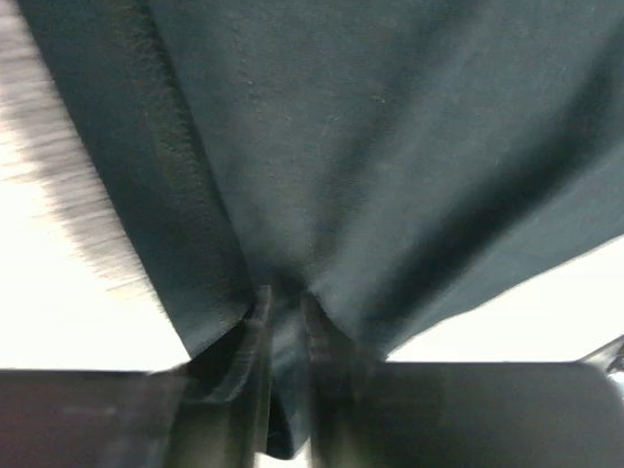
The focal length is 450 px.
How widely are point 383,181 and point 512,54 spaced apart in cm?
5.2

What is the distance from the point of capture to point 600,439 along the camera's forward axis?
0.032m

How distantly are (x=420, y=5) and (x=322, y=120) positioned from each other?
36 millimetres

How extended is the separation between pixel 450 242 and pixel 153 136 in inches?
4.91

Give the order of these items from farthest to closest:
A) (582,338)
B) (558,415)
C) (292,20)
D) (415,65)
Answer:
(582,338), (415,65), (292,20), (558,415)

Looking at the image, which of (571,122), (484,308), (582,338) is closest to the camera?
(571,122)

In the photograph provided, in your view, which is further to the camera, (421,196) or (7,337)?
(421,196)

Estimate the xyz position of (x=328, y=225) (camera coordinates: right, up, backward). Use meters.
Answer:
(0.005, 0.003, -0.144)

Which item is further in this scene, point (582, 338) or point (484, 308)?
point (582, 338)

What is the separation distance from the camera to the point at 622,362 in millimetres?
569

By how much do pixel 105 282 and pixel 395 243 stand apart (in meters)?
0.100

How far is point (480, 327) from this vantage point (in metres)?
0.272

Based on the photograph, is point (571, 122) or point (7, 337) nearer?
point (7, 337)

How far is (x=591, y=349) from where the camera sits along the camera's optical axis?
18.75 inches

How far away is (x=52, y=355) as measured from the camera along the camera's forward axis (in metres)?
0.124

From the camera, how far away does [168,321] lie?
138mm

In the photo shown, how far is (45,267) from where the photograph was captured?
0.343 ft

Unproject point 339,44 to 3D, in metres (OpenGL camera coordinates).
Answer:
(0.006, 0.045, -0.106)

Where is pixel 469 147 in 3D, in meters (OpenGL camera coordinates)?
(0.053, 0.029, -0.152)

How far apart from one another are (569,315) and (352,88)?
31.6 centimetres

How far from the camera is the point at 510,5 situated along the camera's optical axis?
11.9 centimetres

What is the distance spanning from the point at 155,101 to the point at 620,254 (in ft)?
1.071

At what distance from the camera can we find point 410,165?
0.143 meters
